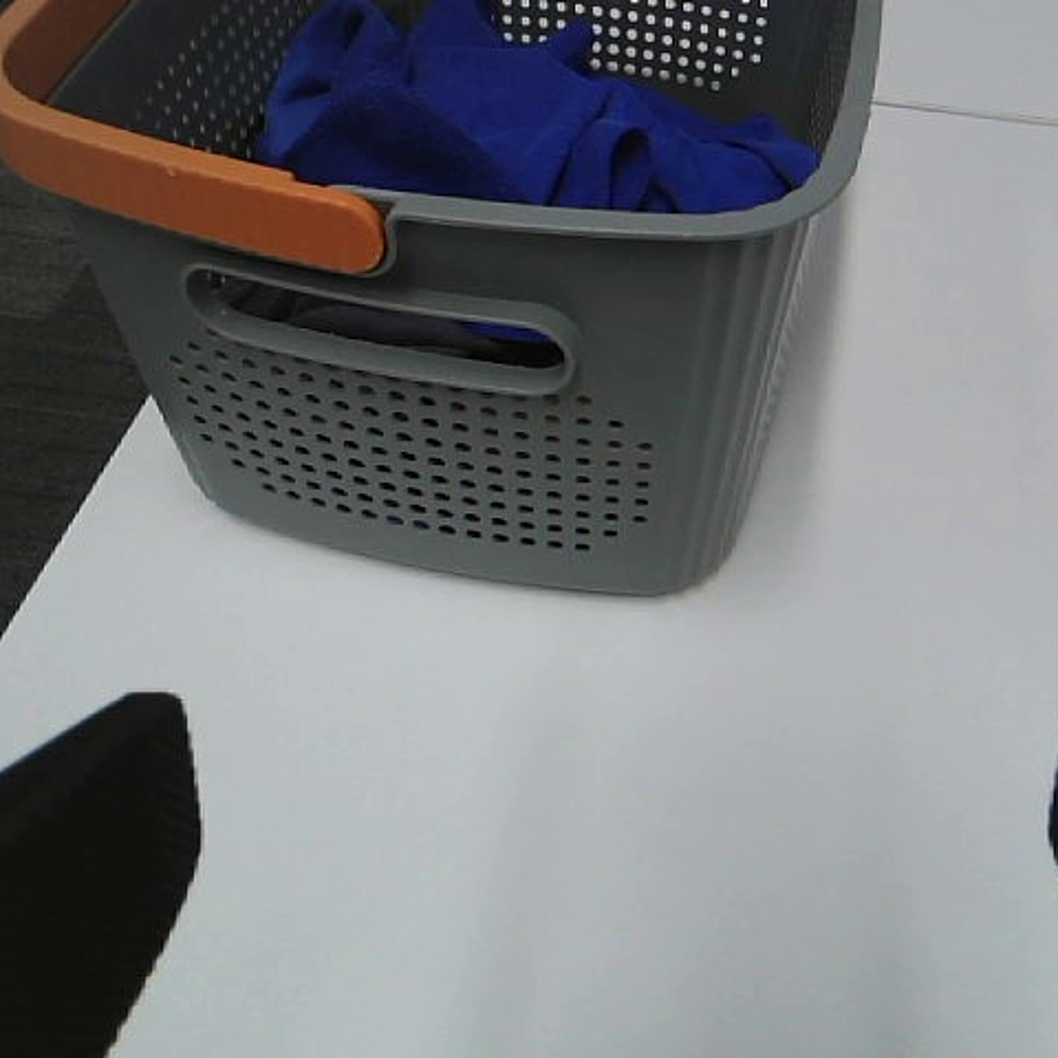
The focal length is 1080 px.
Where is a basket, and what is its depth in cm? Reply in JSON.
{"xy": [474, 461], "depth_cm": 37.0}
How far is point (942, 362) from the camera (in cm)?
53.3
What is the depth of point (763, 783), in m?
0.386
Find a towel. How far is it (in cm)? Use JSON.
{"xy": [519, 122], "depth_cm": 47.9}
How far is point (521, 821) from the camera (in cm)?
37.3
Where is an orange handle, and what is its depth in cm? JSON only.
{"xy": [170, 188], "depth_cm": 29.2}
